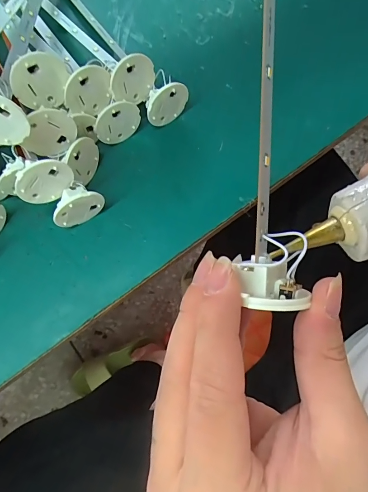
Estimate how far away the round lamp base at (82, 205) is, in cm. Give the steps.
Edge pixels: (81, 184), (59, 227)
Real size ~ 3.6 cm
Apparent size = sqrt((81 - 59)**2 + (227 - 184)**2) = 48 px
Focal length ~ 340 px
Distance from the camera = focal length * real size / apparent size = 340 * 3.6 / 48 = 25.5 cm
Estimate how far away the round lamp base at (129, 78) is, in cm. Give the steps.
Edge pixels: (135, 53), (135, 104)
Real size ~ 3.9 cm
Apparent size = 104 - 53 = 51 px
Distance from the camera = focal length * real size / apparent size = 340 * 3.9 / 51 = 26.0 cm
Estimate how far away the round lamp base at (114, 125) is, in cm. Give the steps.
Edge pixels: (95, 122), (140, 122)
Real size ~ 3.6 cm
Apparent size = 140 - 95 = 45 px
Distance from the camera = focal length * real size / apparent size = 340 * 3.6 / 45 = 27.2 cm
